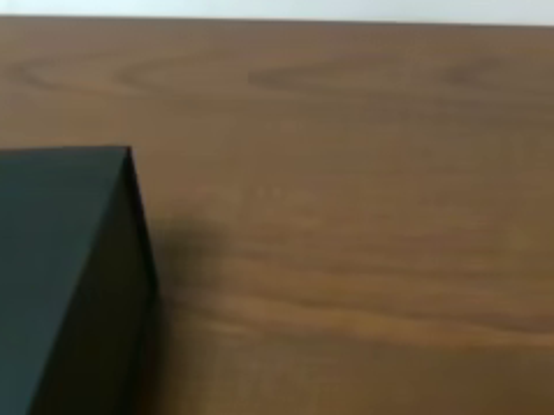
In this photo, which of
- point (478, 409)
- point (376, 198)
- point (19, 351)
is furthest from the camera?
point (376, 198)

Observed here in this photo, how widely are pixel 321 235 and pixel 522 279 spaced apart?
10.4 cm

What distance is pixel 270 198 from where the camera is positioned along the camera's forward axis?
42.5cm

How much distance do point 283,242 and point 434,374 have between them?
111mm

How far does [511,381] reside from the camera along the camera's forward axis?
311 millimetres

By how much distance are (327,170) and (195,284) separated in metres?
0.115

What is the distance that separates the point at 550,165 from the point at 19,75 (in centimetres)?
38.4

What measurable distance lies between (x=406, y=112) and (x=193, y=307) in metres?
0.211

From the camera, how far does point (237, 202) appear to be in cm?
42.3

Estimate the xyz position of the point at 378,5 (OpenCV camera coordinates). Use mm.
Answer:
(82, -162, 594)

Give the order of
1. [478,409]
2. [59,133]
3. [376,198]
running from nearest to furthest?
1. [478,409]
2. [376,198]
3. [59,133]

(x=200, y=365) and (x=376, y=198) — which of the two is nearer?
(x=200, y=365)

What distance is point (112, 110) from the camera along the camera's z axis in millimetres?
516

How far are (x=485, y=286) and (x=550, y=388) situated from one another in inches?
2.49

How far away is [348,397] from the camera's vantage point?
311mm

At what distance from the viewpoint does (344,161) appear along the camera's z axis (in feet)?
1.468

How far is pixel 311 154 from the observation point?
1.499ft

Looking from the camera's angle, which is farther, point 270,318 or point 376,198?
point 376,198

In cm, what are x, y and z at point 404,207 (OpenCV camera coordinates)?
(7.0, 0.0, 40.8)

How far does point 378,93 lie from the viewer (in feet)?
1.672

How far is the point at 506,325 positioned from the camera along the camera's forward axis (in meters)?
0.334

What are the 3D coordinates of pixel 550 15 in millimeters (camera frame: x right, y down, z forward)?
(215, -151, 573)

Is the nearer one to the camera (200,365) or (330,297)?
(200,365)
